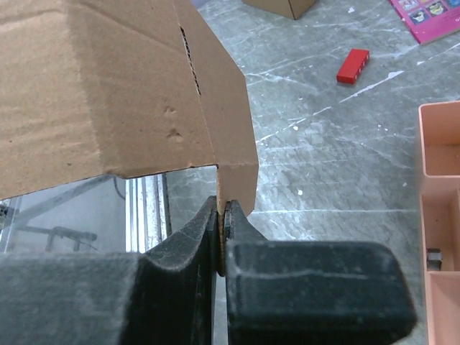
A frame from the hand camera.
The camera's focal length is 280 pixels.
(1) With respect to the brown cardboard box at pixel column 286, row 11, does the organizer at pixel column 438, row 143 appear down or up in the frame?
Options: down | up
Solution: down
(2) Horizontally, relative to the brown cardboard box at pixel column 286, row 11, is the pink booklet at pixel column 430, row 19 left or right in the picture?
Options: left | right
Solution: right
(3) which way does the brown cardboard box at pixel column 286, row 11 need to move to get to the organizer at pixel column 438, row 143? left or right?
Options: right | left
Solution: right
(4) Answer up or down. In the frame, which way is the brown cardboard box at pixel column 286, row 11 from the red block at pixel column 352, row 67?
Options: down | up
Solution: up
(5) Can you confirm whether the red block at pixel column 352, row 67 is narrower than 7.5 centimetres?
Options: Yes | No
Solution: Yes
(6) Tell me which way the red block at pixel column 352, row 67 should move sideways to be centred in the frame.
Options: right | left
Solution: left
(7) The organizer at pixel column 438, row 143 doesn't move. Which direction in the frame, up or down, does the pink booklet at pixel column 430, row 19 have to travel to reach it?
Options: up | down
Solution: down
